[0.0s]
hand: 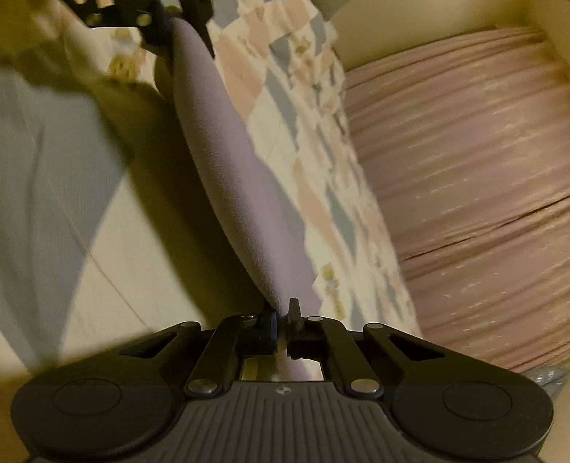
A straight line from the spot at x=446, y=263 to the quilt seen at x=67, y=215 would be 6 ft long.
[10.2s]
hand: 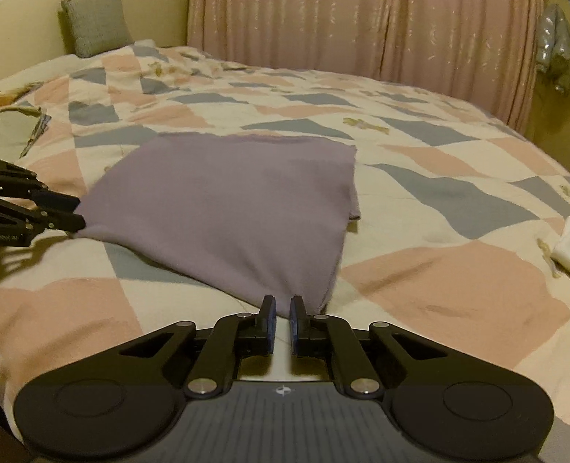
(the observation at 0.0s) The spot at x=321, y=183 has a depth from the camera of 2 ft.
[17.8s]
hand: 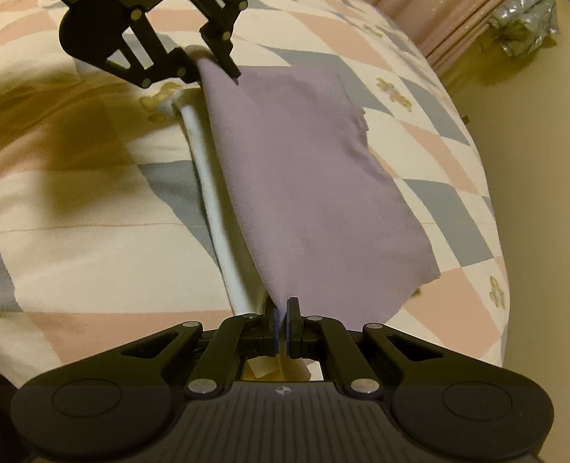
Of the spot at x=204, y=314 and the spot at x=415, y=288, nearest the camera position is the spot at x=204, y=314.
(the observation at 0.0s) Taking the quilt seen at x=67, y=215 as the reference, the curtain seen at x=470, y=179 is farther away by 5 ft.
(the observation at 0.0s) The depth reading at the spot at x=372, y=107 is 6 ft.
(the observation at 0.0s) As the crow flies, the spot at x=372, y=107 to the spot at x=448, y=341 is 6 ft.
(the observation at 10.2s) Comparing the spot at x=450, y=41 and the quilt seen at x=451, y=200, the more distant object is the spot at x=450, y=41.
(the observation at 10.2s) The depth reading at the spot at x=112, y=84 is 2 ft.
